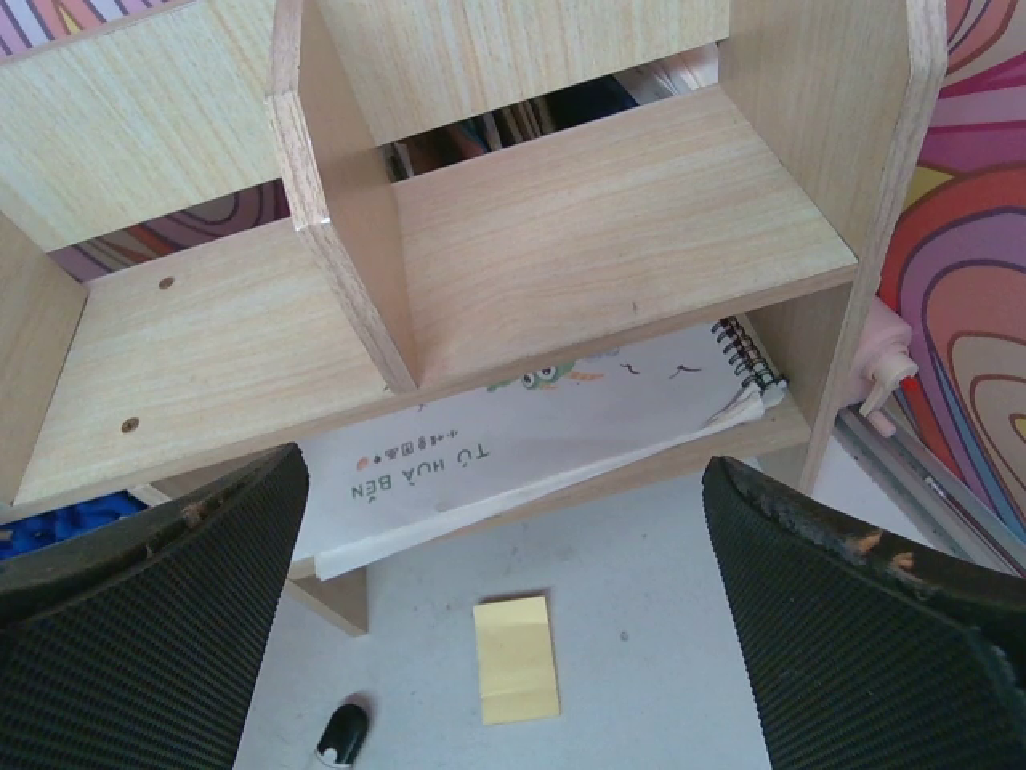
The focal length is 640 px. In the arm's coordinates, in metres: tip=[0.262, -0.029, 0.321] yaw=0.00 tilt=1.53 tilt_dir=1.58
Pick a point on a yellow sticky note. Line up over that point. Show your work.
Yellow sticky note: pixel (515, 640)
Where the gripper would land: (624, 721)
Offset right in the picture ≈ -0.069 m
Offset up in the picture ≈ 0.052 m
Picture right, in the arm's axes = (cos(yaw), sin(yaw)) = (cos(0.00), sin(0.00)) = (1.000, 0.000)
Picture up, in the arm's axes = (-sin(yaw), cos(yaw)) = (0.000, 1.000)
Move = offset right * picture right + offset up * picture up = -0.069 * (1.000, 0.000) + 0.052 * (0.000, 1.000) = (-0.069, 0.052) m
Goal = tip + move = (0.262, -0.029) + (-0.069, 0.052) = (0.193, 0.023) m
Length of the move = sqrt((-0.069)^2 + 0.052^2) = 0.086 m
Lined up before the move (within 0.02 m)? 0.086 >= 0.02, so no
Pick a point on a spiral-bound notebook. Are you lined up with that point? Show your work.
Spiral-bound notebook: pixel (407, 477)
Where the gripper would land: (624, 721)
Offset right in the picture ≈ -0.102 m
Offset up in the picture ≈ 0.107 m
Picture right, in the arm's axes = (cos(yaw), sin(yaw)) = (cos(0.00), sin(0.00)) = (1.000, 0.000)
Picture up, in the arm's axes = (-sin(yaw), cos(yaw)) = (0.000, 1.000)
Move = offset right * picture right + offset up * picture up = -0.102 * (1.000, 0.000) + 0.107 * (0.000, 1.000) = (-0.102, 0.107) m
Goal = tip + move = (0.262, -0.029) + (-0.102, 0.107) = (0.160, 0.078) m
Length of the move = sqrt((-0.102)^2 + 0.107^2) = 0.148 m
Lined up (within 0.02 m)? 0.148 >= 0.02, so no
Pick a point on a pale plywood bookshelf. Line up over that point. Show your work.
Pale plywood bookshelf: pixel (739, 196)
Where the gripper would land: (624, 721)
Offset right in the picture ≈ 0.089 m
Offset up in the picture ≈ 0.160 m
Picture right, in the arm's axes = (cos(yaw), sin(yaw)) = (cos(0.00), sin(0.00)) = (1.000, 0.000)
Picture up, in the arm's axes = (-sin(yaw), cos(yaw)) = (0.000, 1.000)
Move = offset right * picture right + offset up * picture up = 0.089 * (1.000, 0.000) + 0.160 * (0.000, 1.000) = (0.089, 0.160) m
Goal = tip + move = (0.262, -0.029) + (0.089, 0.160) = (0.351, 0.131) m
Length of the move = sqrt(0.089^2 + 0.160^2) = 0.183 m
Lined up before the move (within 0.02 m)? 0.183 >= 0.02, so no
